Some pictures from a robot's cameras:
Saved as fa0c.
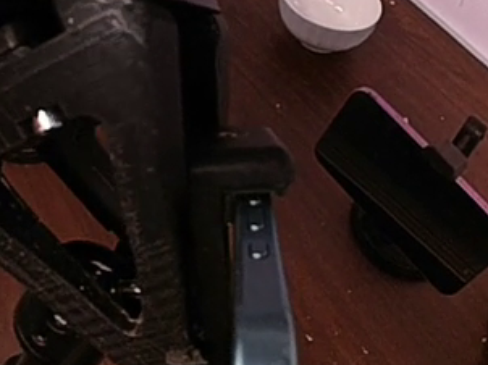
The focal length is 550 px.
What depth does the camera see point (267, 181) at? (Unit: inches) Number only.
4.4
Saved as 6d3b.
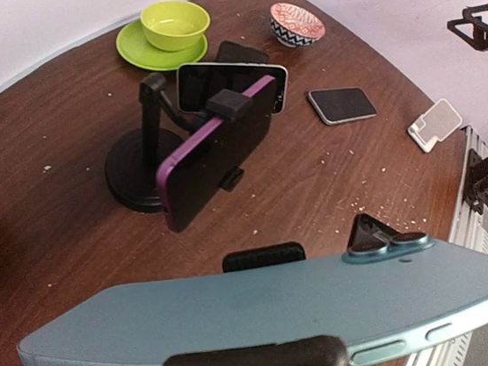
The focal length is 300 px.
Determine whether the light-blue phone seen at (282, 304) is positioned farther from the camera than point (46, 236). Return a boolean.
False
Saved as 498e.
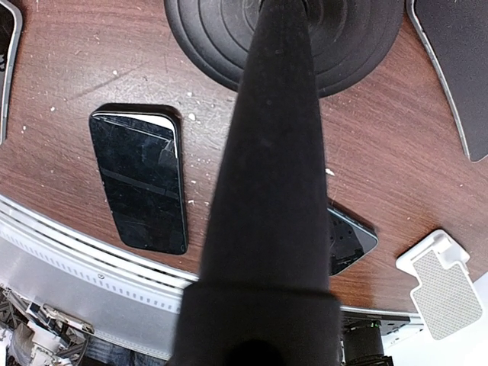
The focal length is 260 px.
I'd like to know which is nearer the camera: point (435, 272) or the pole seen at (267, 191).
pole seen at (267, 191)
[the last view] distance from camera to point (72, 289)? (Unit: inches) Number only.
14.3
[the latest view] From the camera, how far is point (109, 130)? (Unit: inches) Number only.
6.5
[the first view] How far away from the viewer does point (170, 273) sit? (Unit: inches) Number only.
4.1
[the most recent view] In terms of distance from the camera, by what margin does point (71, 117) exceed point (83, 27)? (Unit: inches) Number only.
1.6
